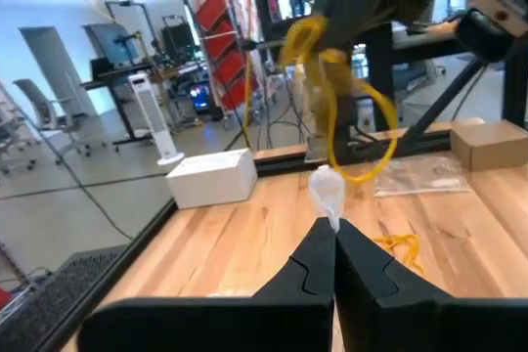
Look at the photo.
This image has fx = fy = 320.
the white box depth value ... 64.2 centimetres.
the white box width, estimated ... 10.9 centimetres.
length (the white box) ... 18.3 centimetres.
